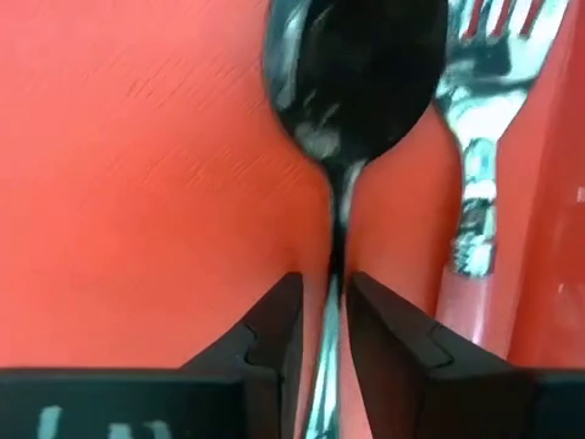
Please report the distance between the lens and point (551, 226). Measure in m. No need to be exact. 0.10
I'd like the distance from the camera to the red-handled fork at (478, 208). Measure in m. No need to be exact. 0.10
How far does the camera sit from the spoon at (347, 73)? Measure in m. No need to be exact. 0.09
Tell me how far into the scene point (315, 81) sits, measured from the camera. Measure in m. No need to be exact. 0.09
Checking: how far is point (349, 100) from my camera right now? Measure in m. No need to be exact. 0.09
